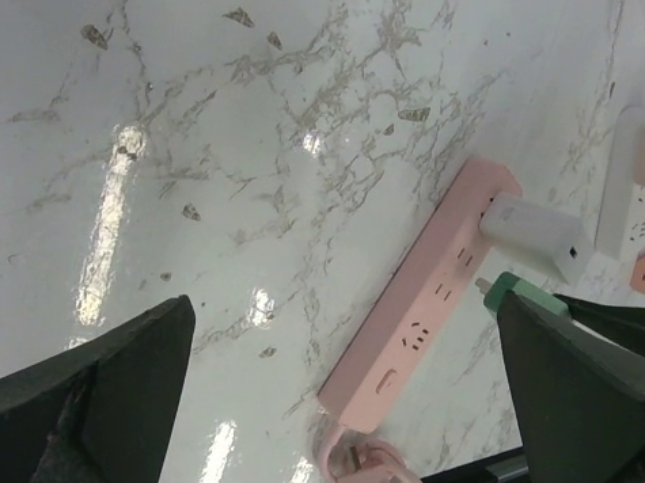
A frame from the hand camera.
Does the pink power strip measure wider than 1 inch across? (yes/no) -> yes
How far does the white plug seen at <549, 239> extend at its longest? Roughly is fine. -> roughly 3 inches
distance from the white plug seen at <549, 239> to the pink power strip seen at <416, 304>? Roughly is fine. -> roughly 4 inches
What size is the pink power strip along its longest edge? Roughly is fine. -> roughly 8 inches
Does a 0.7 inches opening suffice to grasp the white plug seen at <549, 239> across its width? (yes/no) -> no
